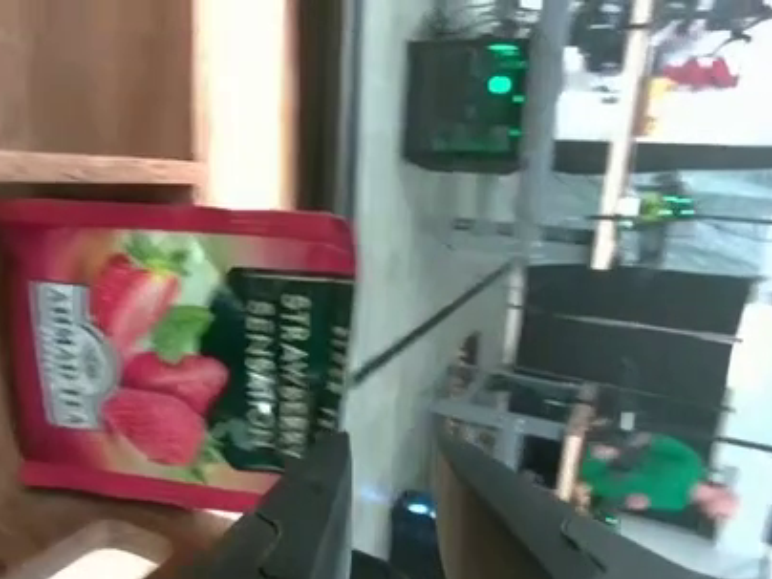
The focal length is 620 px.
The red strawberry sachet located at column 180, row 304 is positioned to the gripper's left.
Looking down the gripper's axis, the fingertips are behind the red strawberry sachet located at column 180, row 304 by 2.1cm.
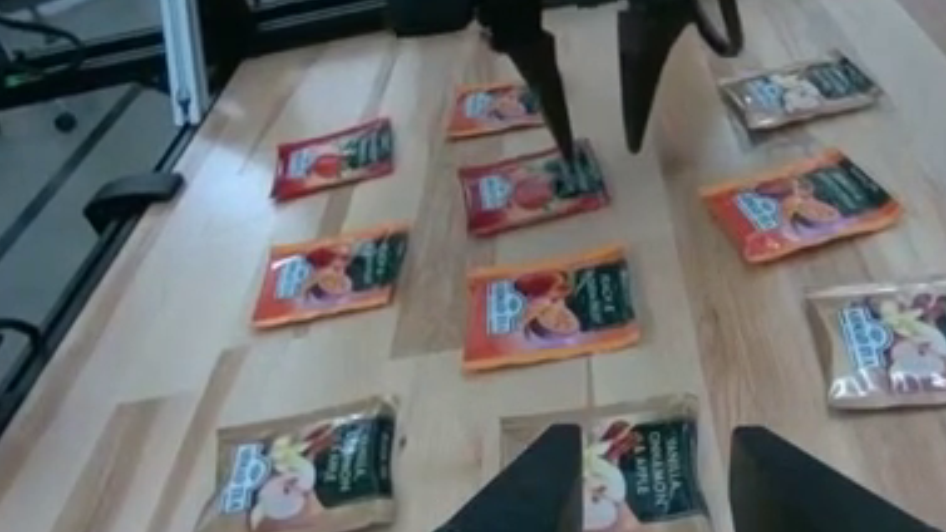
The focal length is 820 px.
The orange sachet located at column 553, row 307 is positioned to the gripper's left.
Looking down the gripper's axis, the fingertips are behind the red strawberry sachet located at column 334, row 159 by 41.2cm.
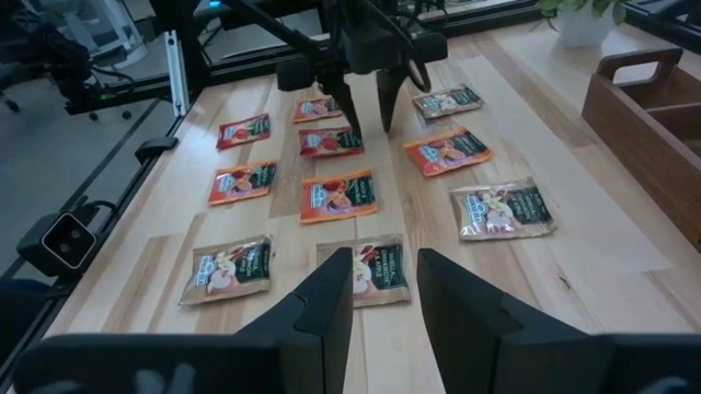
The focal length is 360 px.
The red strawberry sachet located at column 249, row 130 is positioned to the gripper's left.
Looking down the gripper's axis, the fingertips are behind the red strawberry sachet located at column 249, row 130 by 41.2cm.
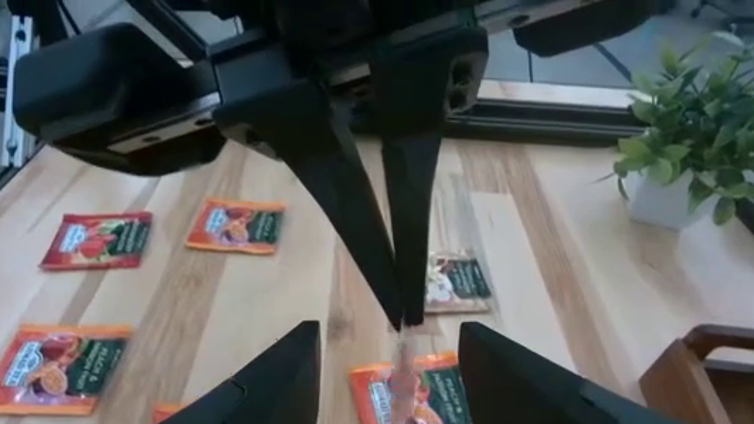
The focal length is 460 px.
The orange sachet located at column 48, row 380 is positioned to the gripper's left.
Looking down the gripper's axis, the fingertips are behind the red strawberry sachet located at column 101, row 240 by 27.1cm.
